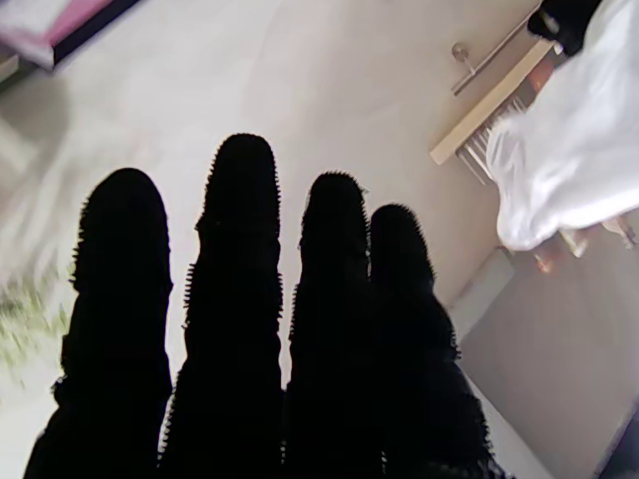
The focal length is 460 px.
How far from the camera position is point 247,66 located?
2.089 ft

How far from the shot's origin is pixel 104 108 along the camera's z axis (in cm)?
57.3

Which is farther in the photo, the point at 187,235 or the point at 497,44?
the point at 497,44

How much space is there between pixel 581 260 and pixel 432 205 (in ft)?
1.11

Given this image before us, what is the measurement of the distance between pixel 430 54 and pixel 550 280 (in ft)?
1.47

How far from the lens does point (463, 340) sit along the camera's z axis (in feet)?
2.47

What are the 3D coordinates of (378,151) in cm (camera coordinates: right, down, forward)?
(9.2, -13.7, 70.1)

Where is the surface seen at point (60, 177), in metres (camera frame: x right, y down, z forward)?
(-0.314, -0.076, 0.559)

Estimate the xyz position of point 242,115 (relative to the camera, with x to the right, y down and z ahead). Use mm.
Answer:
(-108, -175, 639)

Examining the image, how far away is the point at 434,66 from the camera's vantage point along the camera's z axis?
0.72 metres

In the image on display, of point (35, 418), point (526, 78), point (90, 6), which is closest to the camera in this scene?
point (90, 6)

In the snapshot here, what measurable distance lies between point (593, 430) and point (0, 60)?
1.07 metres

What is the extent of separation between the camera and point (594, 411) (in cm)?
85.7

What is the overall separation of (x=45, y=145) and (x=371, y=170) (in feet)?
1.43

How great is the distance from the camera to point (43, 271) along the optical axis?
55.9cm

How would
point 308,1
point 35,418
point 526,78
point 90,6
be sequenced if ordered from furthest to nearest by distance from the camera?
point 526,78 > point 308,1 > point 35,418 > point 90,6

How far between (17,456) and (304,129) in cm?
55.0

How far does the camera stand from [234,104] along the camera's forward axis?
634 millimetres

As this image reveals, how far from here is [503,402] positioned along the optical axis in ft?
2.58

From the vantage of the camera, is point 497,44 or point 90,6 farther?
point 497,44

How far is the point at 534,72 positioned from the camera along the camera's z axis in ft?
2.59
